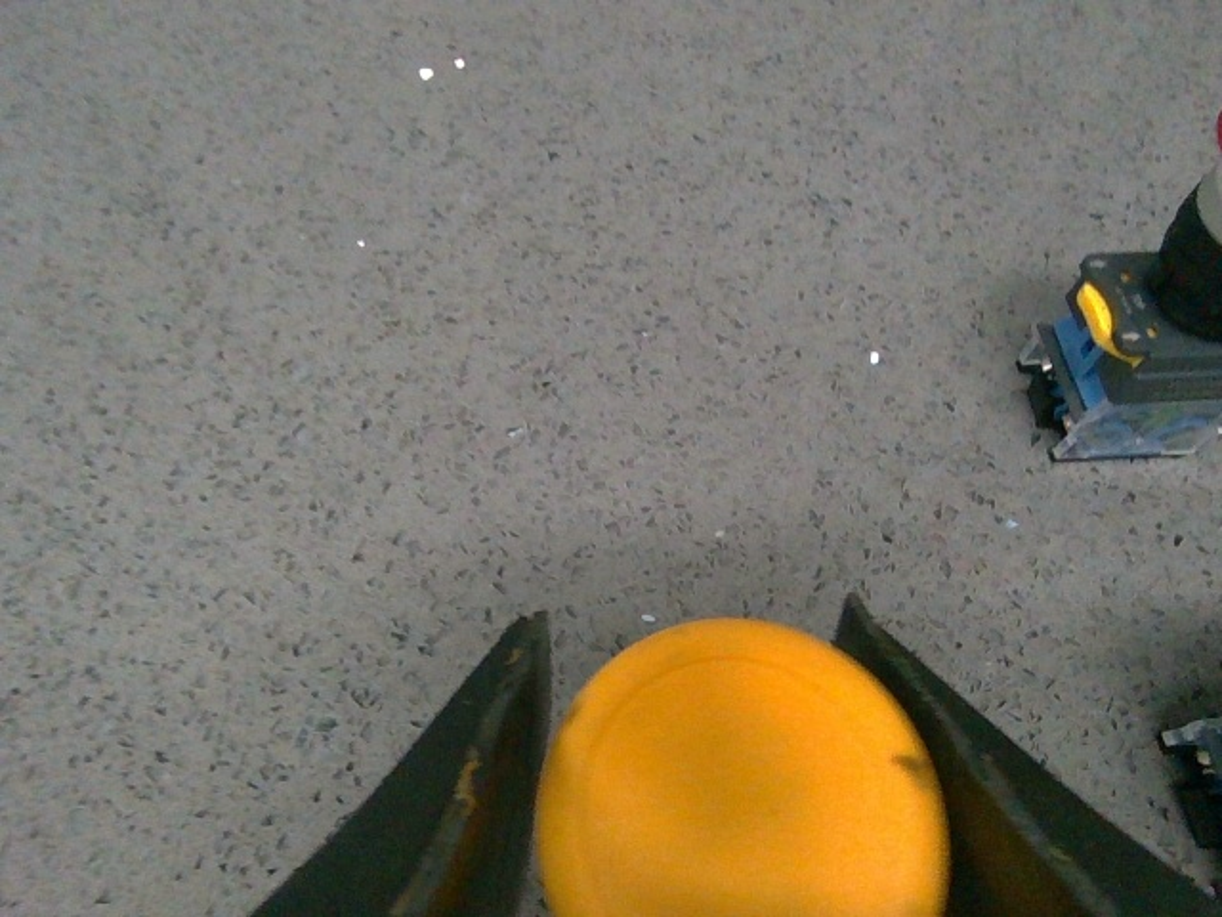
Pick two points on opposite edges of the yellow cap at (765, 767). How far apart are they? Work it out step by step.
Physical span ≈ 3.7 cm
Edges: (545, 767), (932, 767)
Apparent span = 932 - 545 = 387 px
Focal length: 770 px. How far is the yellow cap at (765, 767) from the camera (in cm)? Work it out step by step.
Depth = focal length · physical span / apparent span = 770 · 3.7 / 387 = 7.4 cm
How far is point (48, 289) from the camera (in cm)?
20.5
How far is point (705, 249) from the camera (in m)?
0.208
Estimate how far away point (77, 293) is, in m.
0.204
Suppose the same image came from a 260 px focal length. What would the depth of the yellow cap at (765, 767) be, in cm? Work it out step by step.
Depth = focal length · physical span / apparent span = 260 · 3.7 / 387 = 2.5 cm
